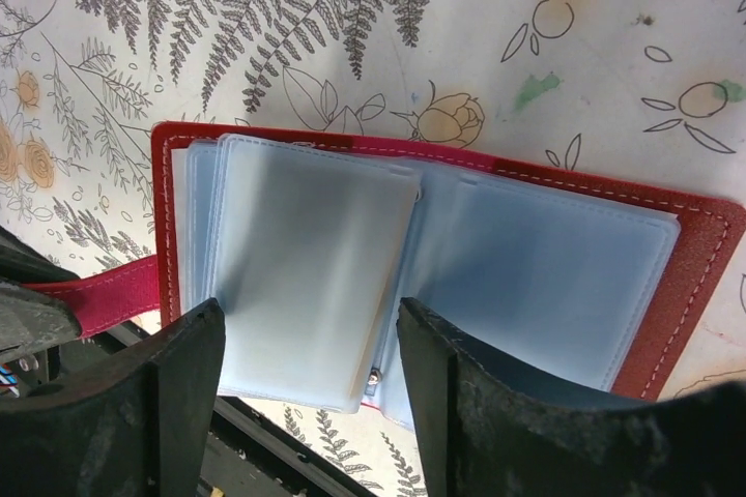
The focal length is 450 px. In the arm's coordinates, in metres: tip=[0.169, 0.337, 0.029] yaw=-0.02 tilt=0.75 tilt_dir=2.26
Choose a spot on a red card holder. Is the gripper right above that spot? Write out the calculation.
Red card holder: pixel (713, 217)
Going straight down, the gripper lands at: (310, 308)
Offset right in the picture: about 0.100 m
Offset up in the picture: about 0.039 m
Picture right, in the arm's axes = (cos(yaw), sin(yaw)) = (cos(-0.02), sin(-0.02)) = (1.000, -0.020)
Picture up, in the arm's axes = (-sin(yaw), cos(yaw)) = (0.020, 1.000)
Move = offset right * picture right + offset up * picture up = 0.100 * (1.000, -0.020) + 0.039 * (0.020, 1.000) = (0.101, 0.037) m
Goal = tip + move = (0.169, 0.337) + (0.101, 0.037) = (0.270, 0.374) m
Length of the move = sqrt(0.101^2 + 0.037^2) = 0.108 m
Lined up (within 0.02 m)? 0.108 >= 0.02, so no
